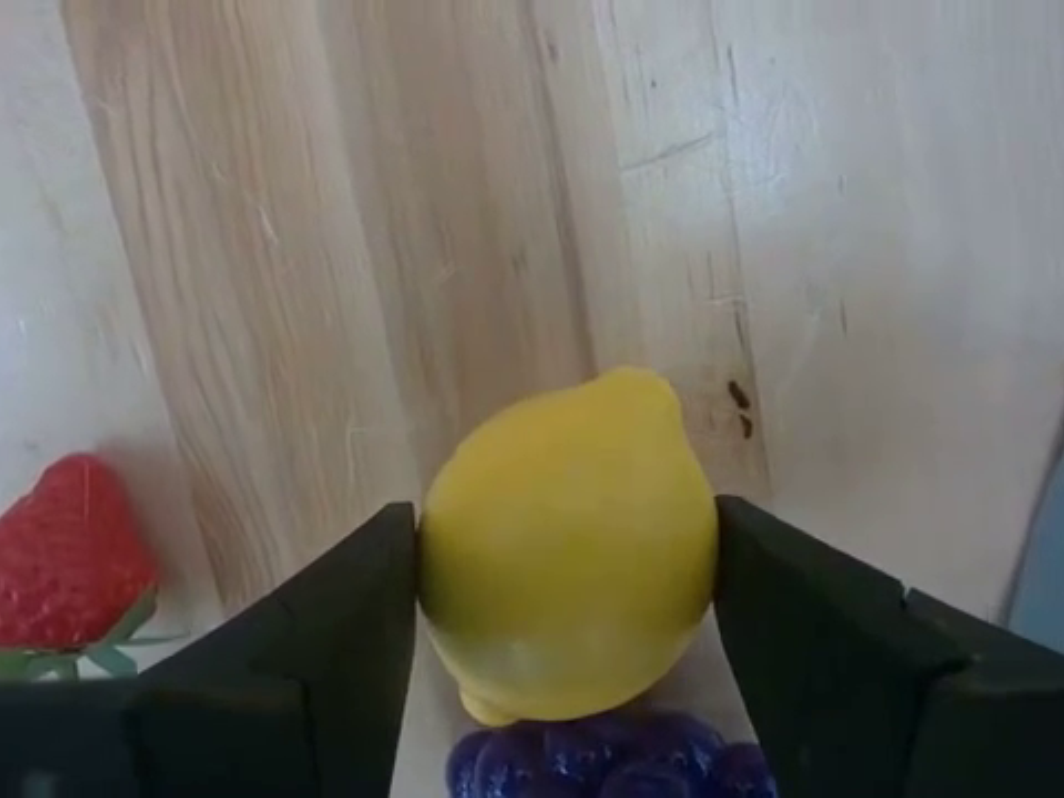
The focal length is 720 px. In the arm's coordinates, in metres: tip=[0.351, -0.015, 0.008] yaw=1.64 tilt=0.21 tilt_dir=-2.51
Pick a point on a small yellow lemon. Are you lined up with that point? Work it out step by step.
Small yellow lemon: at (568, 544)
Where the gripper would land: (565, 525)
Offset right in the image ≈ 0.000 m
Offset up in the image ≈ 0.004 m
Image right, in the arm's axes = (cos(yaw), sin(yaw)) = (cos(1.64), sin(1.64)) = (-0.069, 0.998)
Image up, in the arm's axes = (-sin(yaw), cos(yaw)) = (-0.998, -0.069)
Move = offset right · image right + offset up · image up = 0.000 · (-0.069, 0.998) + 0.004 · (-0.998, -0.069) = (-0.004, 0.000) m
New position = tip + move = (0.351, -0.015) + (-0.004, 0.000) = (0.347, -0.015) m
Length of the move = √((-0.004)² + 0.000²) = 0.004 m
Lined up (within 0.02 m)? 0.004 < 0.02, so yes
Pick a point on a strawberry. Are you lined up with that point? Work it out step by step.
Strawberry: at (47, 564)
Where the gripper would land: (565, 525)
Offset right in the image ≈ -0.082 m
Offset up in the image ≈ -0.008 m
Image right, in the arm's axes = (cos(yaw), sin(yaw)) = (cos(1.64), sin(1.64)) = (-0.069, 0.998)
Image up, in the arm's axes = (-sin(yaw), cos(yaw)) = (-0.998, -0.069)
Move = offset right · image right + offset up · image up = -0.082 · (-0.069, 0.998) + (-0.008) · (-0.998, -0.069) = (0.014, -0.081) m
New position = tip + move = (0.351, -0.015) + (0.014, -0.081) = (0.365, -0.096) m
Length of the move = √(0.014² + (-0.081)²) = 0.082 m
Lined up (within 0.02 m)? 0.082 ≥ 0.02, so no
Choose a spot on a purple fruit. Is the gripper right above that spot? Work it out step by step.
Purple fruit: at (604, 761)
Where the gripper would land: (565, 525)
Offset right in the image ≈ 0.007 m
Offset up in the image ≈ -0.041 m
Image right, in the arm's axes = (cos(yaw), sin(yaw)) = (cos(1.64), sin(1.64)) = (-0.069, 0.998)
Image up, in the arm's axes = (-sin(yaw), cos(yaw)) = (-0.998, -0.069)
Move = offset right · image right + offset up · image up = 0.007 · (-0.069, 0.998) + (-0.041) · (-0.998, -0.069) = (0.040, 0.010) m
New position = tip + move = (0.351, -0.015) + (0.040, 0.010) = (0.391, -0.005) m
Length of the move = √(0.040² + 0.010²) = 0.041 m
Lined up (within 0.02 m)? 0.041 ≥ 0.02, so no
